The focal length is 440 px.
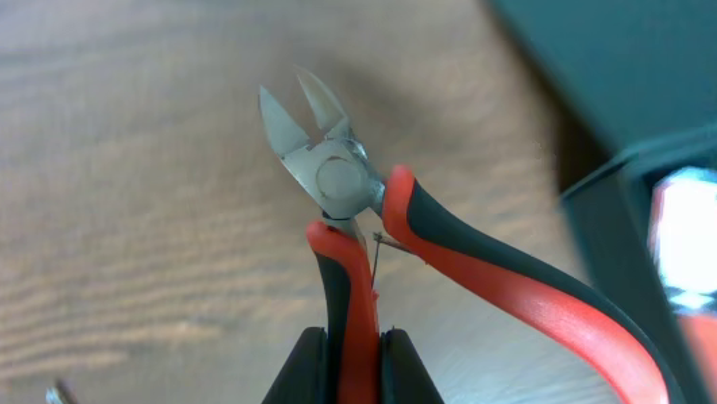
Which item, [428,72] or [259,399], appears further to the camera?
[428,72]

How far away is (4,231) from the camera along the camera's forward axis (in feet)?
0.97

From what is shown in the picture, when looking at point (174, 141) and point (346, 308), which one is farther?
point (174, 141)

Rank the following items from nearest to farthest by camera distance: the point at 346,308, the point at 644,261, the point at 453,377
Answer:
the point at 346,308 → the point at 644,261 → the point at 453,377

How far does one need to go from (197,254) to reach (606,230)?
0.802ft

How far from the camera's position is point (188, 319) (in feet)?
0.89

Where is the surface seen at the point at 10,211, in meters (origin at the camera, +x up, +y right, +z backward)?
(-0.006, -0.238, -0.299)

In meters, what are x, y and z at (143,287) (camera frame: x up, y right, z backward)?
(-0.054, -0.136, -0.279)

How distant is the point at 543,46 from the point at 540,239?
0.415 ft

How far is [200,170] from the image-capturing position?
292mm

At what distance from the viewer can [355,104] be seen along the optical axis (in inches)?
11.51

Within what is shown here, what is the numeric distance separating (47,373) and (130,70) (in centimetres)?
20.7

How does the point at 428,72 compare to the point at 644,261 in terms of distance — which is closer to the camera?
the point at 644,261

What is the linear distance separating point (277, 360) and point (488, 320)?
0.13 m

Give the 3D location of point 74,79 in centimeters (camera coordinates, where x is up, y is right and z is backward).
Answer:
(8.9, -20.6, -31.6)

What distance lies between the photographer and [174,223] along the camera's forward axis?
11.26 inches

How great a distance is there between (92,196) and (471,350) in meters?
0.27

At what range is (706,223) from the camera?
0.736 feet

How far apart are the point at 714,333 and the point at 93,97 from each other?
15.97 inches

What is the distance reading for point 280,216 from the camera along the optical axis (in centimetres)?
28.1

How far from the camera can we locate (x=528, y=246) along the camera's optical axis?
263mm

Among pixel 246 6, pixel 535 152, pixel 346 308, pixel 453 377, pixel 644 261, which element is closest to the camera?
pixel 346 308

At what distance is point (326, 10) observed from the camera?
1.016ft
